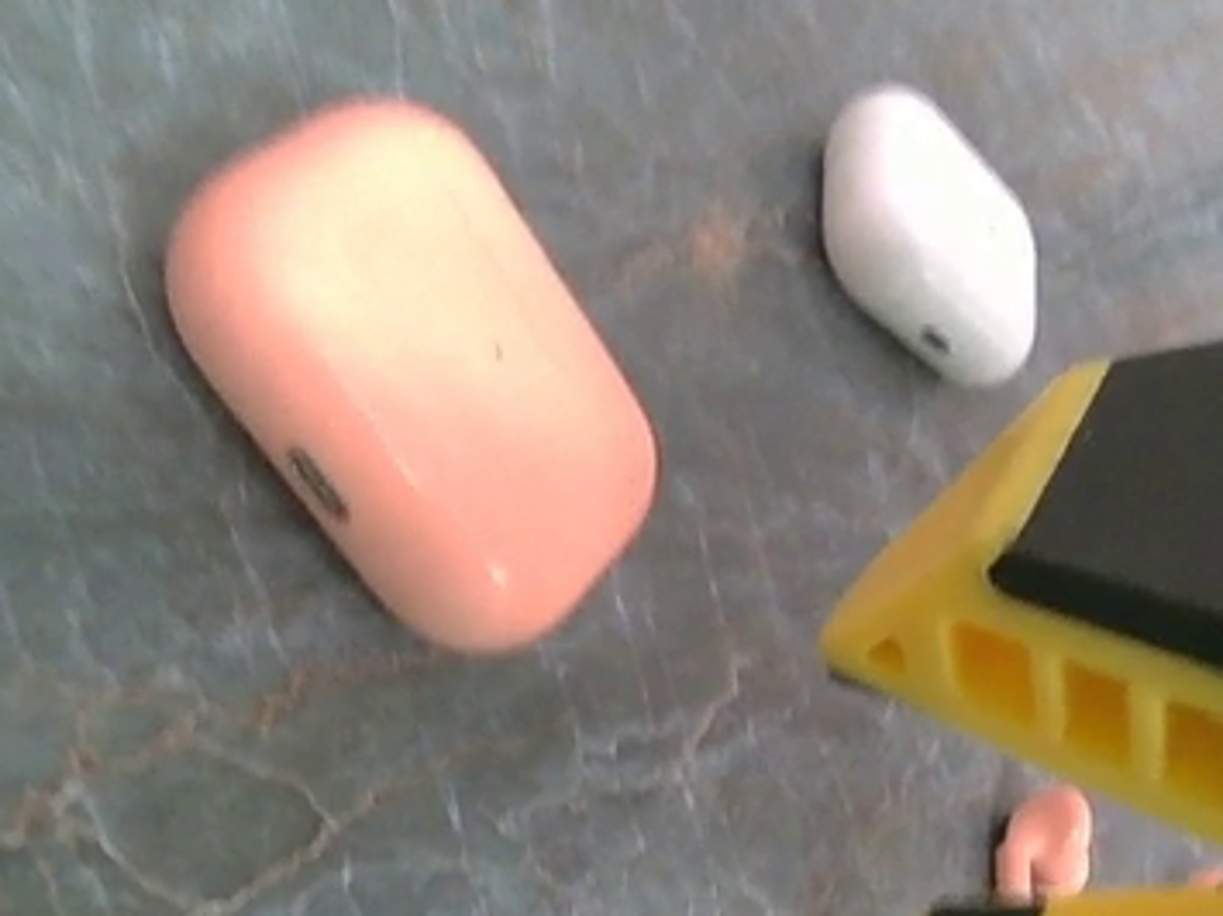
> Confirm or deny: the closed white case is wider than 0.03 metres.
yes
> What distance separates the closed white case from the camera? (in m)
0.250
